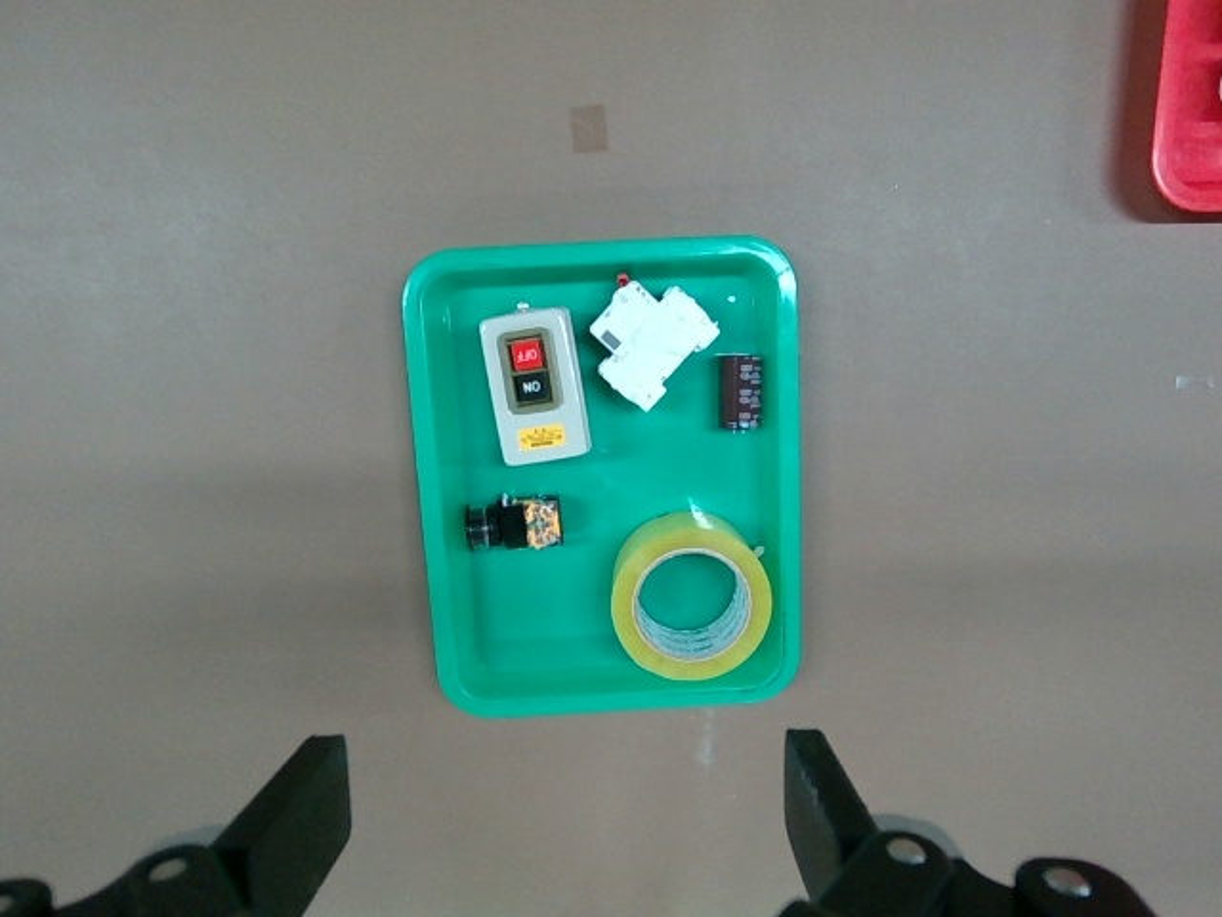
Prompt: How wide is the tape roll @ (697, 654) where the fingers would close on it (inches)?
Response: 4.3 in.

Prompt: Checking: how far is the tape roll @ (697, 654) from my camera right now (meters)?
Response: 0.520 m.

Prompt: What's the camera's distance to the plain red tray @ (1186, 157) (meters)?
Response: 0.502 m.

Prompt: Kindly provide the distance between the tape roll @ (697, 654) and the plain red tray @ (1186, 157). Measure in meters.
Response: 0.478 m.

